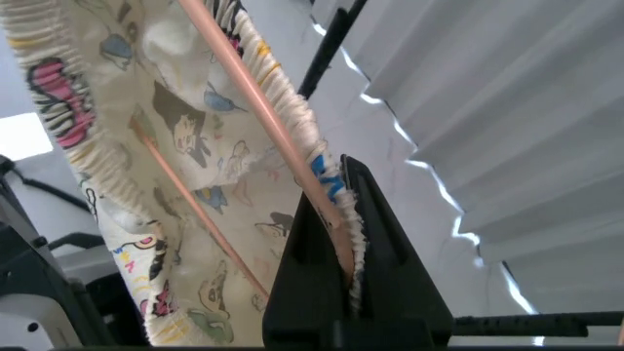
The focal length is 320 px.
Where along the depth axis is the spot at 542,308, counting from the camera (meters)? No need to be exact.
1.4 metres
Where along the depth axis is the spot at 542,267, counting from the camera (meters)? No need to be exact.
1.3 metres
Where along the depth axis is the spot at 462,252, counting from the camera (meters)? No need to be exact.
1.4 metres
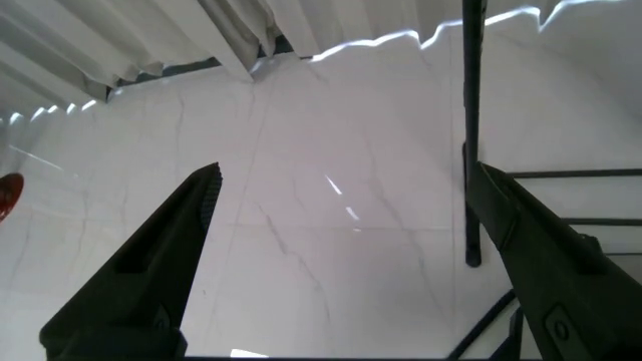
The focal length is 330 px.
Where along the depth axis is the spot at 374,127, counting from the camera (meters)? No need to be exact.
1.3 metres
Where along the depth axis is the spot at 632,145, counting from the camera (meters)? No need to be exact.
0.9 metres
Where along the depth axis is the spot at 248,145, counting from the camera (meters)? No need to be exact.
1.4 metres
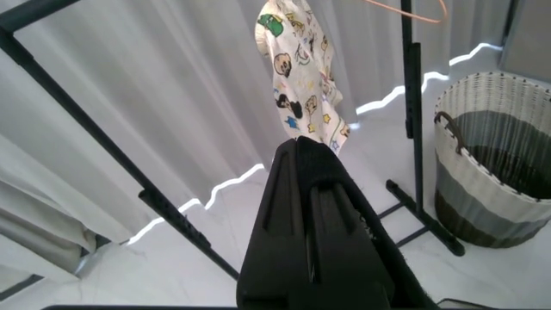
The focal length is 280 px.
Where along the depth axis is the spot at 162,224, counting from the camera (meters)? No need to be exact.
1.6 metres
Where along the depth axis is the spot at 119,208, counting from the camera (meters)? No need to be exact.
1.5 metres
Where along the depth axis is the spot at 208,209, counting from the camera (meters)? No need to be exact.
1.6 metres
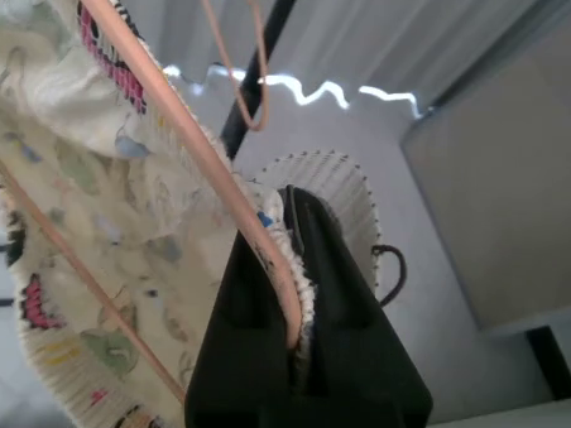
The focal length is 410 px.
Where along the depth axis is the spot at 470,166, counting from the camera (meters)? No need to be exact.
1.5 metres
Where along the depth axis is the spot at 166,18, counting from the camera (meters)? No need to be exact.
1.2 metres
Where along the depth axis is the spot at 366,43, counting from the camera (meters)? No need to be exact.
1.5 metres
